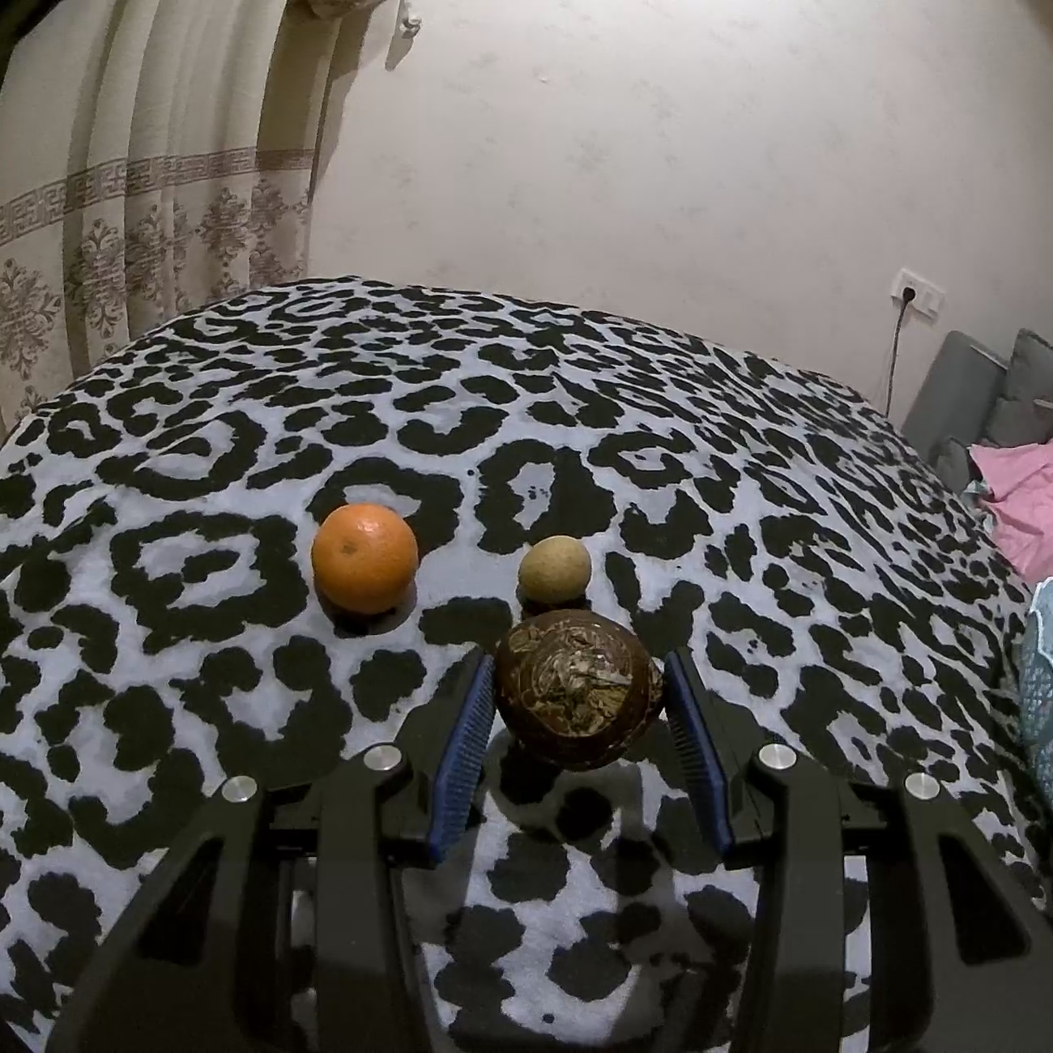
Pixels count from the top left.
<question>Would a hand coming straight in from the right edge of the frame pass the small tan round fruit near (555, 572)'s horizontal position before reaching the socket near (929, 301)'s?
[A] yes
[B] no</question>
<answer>B</answer>
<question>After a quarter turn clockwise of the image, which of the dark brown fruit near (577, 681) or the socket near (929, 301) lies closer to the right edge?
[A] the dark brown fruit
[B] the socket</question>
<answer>B</answer>
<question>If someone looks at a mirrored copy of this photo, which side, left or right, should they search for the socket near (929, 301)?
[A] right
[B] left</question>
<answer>B</answer>
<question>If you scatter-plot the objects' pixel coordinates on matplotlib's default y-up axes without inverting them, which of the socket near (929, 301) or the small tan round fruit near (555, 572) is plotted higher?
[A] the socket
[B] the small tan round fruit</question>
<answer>B</answer>
